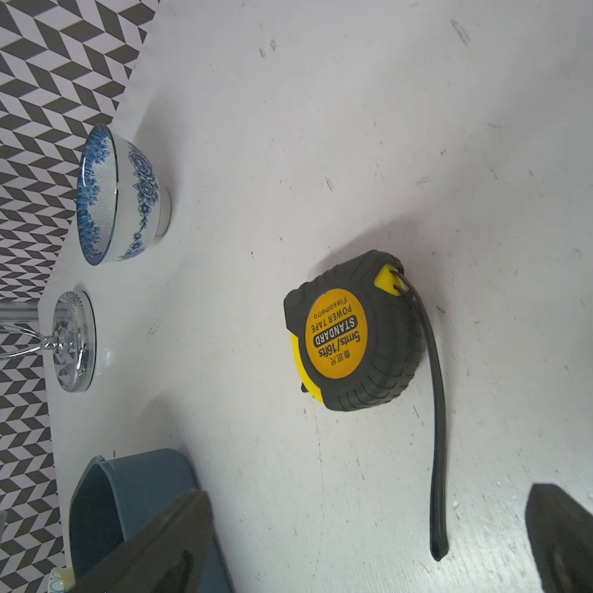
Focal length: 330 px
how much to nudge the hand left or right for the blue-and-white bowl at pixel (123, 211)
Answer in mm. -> 197 millimeters to the left
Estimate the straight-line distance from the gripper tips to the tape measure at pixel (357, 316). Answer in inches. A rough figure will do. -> 3 inches
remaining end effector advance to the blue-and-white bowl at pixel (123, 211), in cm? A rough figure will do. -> 22 centimeters
